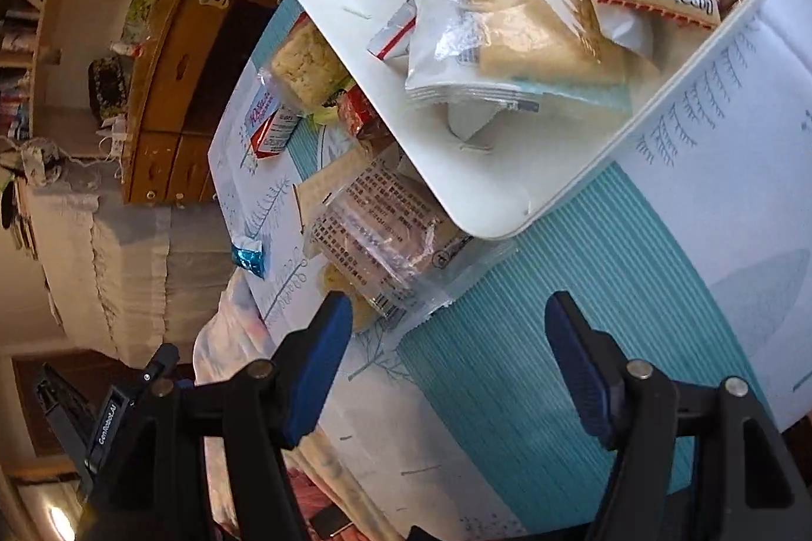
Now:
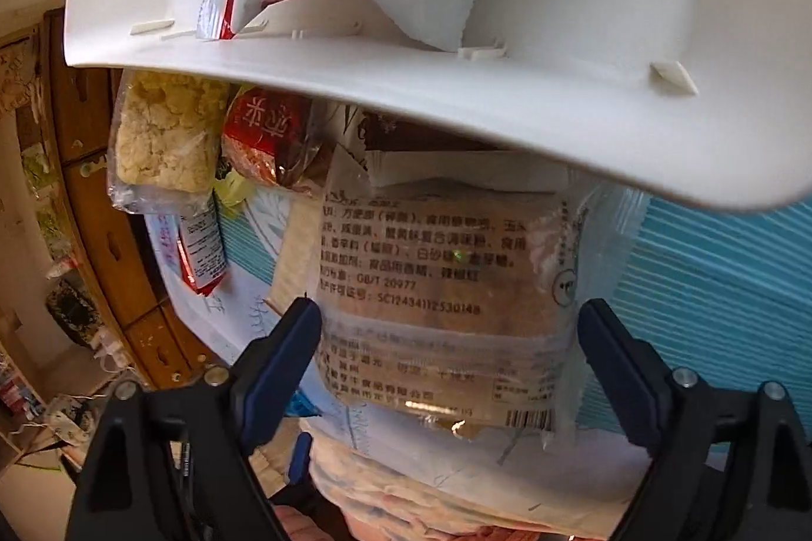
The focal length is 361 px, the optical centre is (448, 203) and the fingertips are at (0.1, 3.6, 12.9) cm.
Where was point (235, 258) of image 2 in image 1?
[291, 149]
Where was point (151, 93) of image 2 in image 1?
[320, 39]
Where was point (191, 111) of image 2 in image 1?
[334, 64]
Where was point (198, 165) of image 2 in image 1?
[318, 92]
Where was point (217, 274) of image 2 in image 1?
[274, 150]
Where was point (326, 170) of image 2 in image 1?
[383, 147]
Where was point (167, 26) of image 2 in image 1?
out of view
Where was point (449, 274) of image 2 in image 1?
[401, 219]
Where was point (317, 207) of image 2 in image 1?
[365, 159]
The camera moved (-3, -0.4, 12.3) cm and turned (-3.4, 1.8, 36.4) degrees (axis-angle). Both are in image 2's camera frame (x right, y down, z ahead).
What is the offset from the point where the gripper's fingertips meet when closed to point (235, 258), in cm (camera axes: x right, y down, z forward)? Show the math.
Same point in image 1: (291, 149)
Lens distortion: too large to triangulate
Depth: about 23.2 cm
Right of the camera: about -15.8 cm
Down from the camera: about 4.1 cm
Offset = (right, down, depth) - fingertips = (-15.8, 4.1, 23.2) - (0.1, 3.6, 12.9) = (-15.9, 0.5, 10.3) cm
Is that point where the fingertips would close? no
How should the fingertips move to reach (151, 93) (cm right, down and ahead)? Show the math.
Same point in image 1: (320, 39)
Lens distortion: too large to triangulate
Depth: about 12.6 cm
Right of the camera: about -14.5 cm
Down from the camera: about -5.4 cm
Offset = (right, down, depth) - fingertips = (-14.5, -5.4, 12.6) - (0.1, 3.6, 12.9) = (-14.6, -9.0, -0.3) cm
Is that point where the fingertips would close? no
